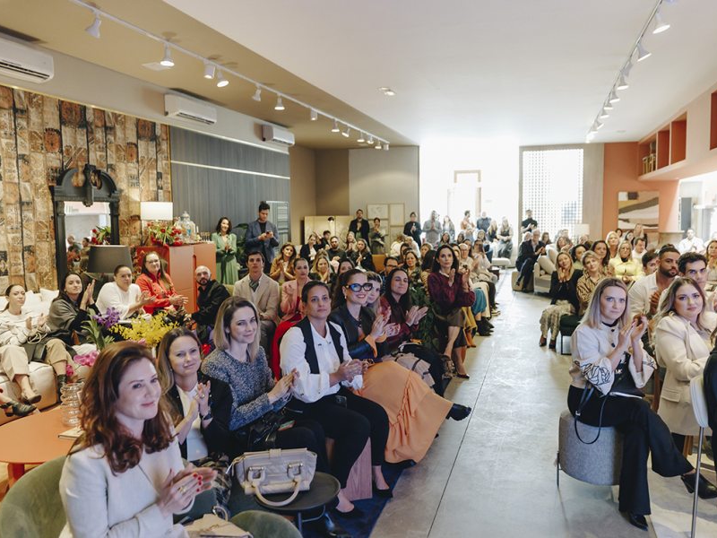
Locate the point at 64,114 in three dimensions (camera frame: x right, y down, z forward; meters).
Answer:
(-3.61, -1.90, 7.32)

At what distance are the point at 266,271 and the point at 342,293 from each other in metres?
7.03

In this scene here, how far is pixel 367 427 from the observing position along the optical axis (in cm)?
338

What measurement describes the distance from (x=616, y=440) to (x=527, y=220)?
14130mm

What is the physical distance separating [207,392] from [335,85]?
6.71 metres

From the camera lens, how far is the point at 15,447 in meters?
3.31

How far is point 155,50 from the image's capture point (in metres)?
6.97

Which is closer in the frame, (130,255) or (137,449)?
(137,449)

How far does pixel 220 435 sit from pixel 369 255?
8521 millimetres

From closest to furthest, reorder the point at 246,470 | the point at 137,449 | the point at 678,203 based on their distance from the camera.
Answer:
the point at 137,449 < the point at 246,470 < the point at 678,203

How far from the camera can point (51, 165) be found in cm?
717

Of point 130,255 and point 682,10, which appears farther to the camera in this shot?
point 130,255

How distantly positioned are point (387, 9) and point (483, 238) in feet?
31.0

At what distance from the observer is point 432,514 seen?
11.4 ft

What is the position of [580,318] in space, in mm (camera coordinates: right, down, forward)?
(2560, 574, 6891)

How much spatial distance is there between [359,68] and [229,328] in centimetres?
539

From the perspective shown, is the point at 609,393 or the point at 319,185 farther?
the point at 319,185

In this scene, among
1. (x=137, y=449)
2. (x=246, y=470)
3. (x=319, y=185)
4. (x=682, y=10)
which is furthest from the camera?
(x=319, y=185)

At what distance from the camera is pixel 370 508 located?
3.53 metres

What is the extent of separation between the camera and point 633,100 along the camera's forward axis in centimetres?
1018

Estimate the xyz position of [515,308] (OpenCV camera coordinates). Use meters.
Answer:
(2.88, 0.71, 10.94)

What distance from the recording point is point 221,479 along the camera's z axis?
8.55ft

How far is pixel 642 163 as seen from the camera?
16019 millimetres
